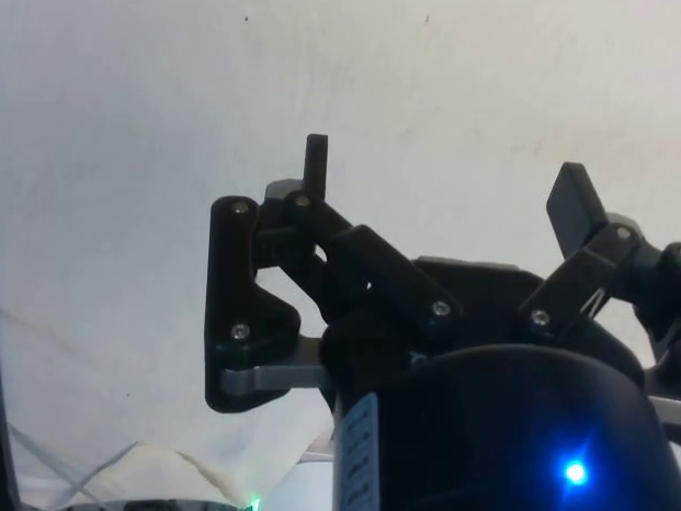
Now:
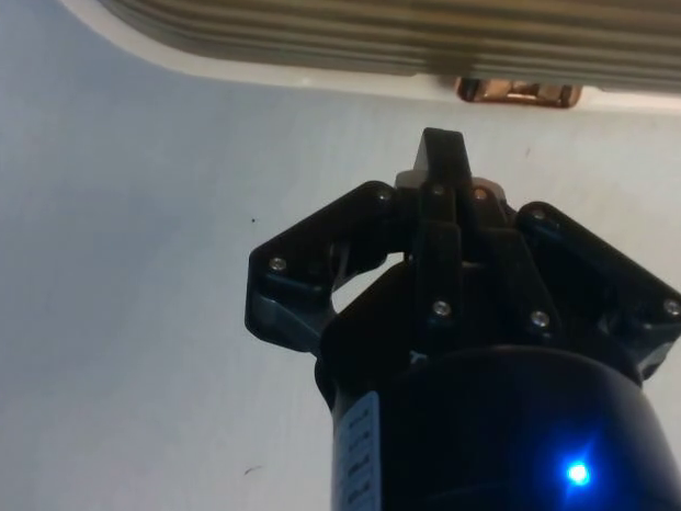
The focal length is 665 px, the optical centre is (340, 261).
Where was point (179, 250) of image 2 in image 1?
[174, 53]
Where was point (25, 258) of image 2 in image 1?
[30, 64]
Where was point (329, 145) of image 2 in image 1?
out of view
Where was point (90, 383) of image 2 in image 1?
[105, 190]
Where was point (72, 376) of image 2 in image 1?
[88, 184]
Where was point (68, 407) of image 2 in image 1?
[88, 214]
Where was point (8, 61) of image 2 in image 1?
out of view
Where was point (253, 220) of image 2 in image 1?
[244, 19]
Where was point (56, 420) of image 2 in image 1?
[79, 226]
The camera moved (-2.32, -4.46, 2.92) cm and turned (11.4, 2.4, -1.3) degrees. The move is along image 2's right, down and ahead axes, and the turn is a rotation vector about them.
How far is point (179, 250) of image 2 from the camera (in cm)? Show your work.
Match in image 1: (174, 53)
Lens distortion: small
Corrected for the turn = (174, 53) rotated by (-11.4, -2.4, 1.3) degrees = (155, 186)
Shift in y = 186 - 250 = -64 px
Pixels from centre = 186 - 261 = -75 px
Depth = (focal length * move down - pixels from centre * move ahead) / shift = (665 * (-4.46) - (-75) * 2.92) / (-64) = (-2965.9 - (-219)) / (-64) = -2746.9 / (-64) = 42.9 cm
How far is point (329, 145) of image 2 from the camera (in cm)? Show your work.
Match in image 1: out of view, so can't triangulate
Estimated depth ~ 40.7 cm
